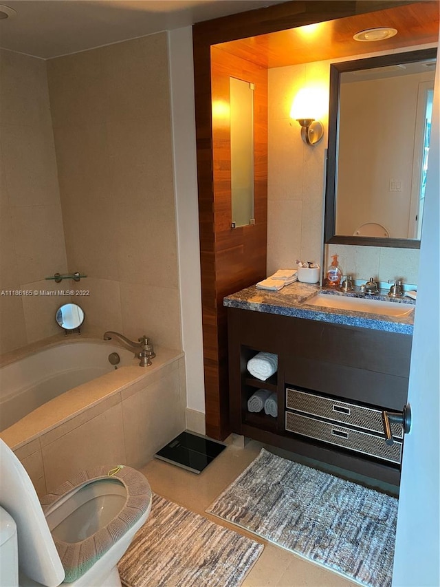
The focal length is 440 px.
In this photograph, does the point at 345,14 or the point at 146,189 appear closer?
the point at 345,14

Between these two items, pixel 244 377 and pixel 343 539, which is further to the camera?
pixel 244 377

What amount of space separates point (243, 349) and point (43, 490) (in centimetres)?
112

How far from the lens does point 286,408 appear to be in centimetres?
227

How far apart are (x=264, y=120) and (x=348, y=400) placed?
1575 mm

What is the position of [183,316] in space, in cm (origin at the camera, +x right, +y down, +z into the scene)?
(-20, 13, 250)

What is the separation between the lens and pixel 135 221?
251 cm

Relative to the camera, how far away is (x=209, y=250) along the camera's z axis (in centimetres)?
228

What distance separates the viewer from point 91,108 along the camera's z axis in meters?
2.48

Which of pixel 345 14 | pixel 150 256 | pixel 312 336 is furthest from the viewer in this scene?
pixel 150 256

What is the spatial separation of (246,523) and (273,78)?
227 centimetres

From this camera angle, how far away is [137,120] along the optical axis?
235 cm

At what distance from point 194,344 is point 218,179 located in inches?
36.0

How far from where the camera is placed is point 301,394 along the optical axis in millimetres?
2201

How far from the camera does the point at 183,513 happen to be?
6.66 ft

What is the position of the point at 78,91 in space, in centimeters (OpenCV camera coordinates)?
(-81, -114, 251)

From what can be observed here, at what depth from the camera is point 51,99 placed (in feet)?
8.66

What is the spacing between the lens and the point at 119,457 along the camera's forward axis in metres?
2.24

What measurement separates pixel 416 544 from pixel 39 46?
2.68 m

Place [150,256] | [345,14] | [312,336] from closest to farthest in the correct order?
1. [345,14]
2. [312,336]
3. [150,256]

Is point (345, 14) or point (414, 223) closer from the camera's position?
point (345, 14)

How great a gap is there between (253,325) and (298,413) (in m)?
0.50

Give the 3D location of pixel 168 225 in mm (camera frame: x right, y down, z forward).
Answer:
(-277, -368, 2395)
